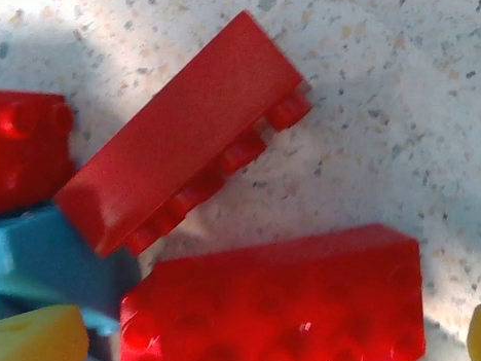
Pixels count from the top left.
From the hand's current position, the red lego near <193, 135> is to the left.
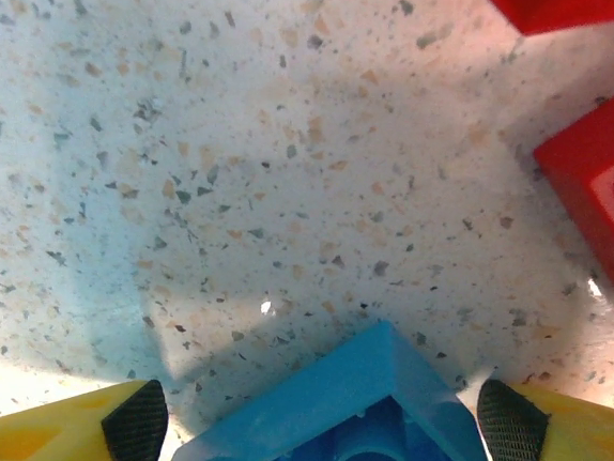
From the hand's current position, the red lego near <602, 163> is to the right.
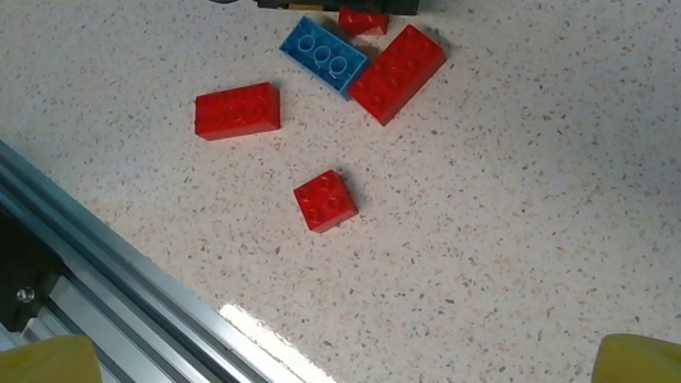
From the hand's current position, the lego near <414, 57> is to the right.
